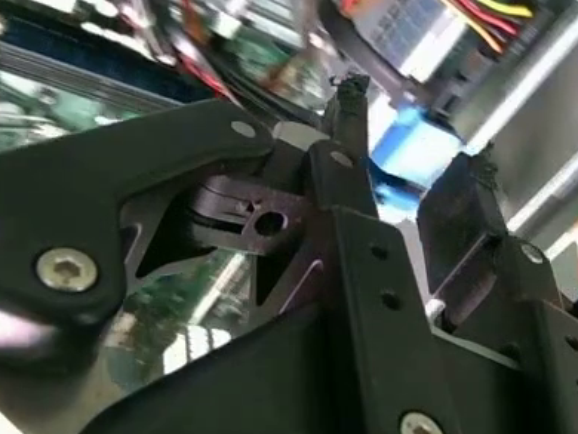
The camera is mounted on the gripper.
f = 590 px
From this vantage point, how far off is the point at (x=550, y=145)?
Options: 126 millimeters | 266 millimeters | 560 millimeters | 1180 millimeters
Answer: 266 millimeters
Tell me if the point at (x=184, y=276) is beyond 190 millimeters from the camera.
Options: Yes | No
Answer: Yes
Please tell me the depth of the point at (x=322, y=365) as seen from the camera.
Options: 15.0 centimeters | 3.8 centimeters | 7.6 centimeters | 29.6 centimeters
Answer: 7.6 centimeters
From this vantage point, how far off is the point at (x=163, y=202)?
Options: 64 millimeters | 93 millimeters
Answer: 93 millimeters
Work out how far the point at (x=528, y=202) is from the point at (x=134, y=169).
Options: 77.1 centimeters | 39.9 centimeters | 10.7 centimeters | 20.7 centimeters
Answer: 20.7 centimeters
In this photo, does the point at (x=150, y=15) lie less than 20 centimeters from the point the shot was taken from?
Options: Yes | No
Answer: No
